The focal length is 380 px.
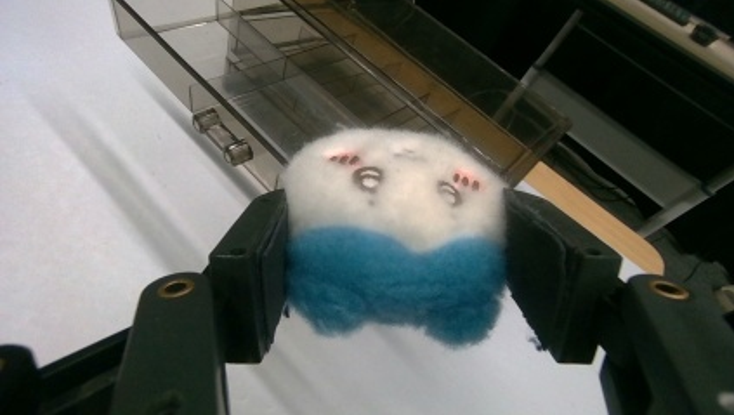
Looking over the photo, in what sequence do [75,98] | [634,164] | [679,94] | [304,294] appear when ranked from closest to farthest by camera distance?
[304,294]
[75,98]
[679,94]
[634,164]

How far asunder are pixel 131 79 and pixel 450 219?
1.037 ft

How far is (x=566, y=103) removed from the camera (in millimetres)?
1518

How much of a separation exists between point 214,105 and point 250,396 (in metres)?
0.15

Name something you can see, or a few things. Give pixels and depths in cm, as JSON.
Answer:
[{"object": "toy", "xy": [394, 233], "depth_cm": 7.4}]

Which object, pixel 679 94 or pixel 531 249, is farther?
pixel 679 94

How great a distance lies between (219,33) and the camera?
26.6 cm

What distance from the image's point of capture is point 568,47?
1.41 m

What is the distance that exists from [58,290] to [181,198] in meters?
0.08

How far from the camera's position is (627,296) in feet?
0.21

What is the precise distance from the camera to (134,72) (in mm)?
302

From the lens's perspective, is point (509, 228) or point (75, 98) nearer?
point (509, 228)

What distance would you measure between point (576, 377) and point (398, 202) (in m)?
0.27

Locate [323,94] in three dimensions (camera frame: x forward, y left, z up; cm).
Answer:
(22.9, 2.6, 6.9)

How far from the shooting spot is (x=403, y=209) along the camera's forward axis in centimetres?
7.6

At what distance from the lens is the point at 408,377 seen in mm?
224

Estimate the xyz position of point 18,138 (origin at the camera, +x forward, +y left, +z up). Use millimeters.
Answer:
(233, 217, 43)

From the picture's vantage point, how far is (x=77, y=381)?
2.37 inches
